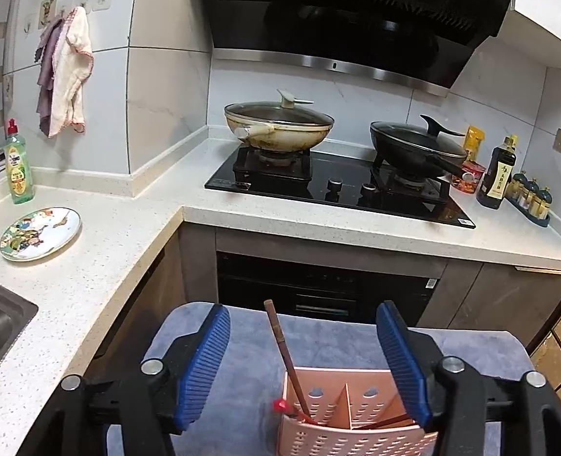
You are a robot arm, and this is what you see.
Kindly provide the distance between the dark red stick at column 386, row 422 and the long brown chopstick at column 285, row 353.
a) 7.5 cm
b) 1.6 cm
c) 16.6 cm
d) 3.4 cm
c
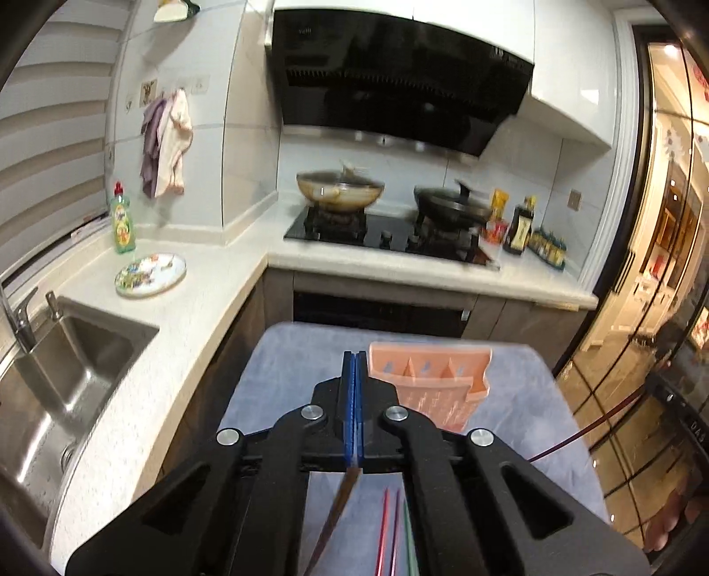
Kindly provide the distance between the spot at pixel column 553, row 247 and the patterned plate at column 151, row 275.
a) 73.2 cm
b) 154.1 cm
b
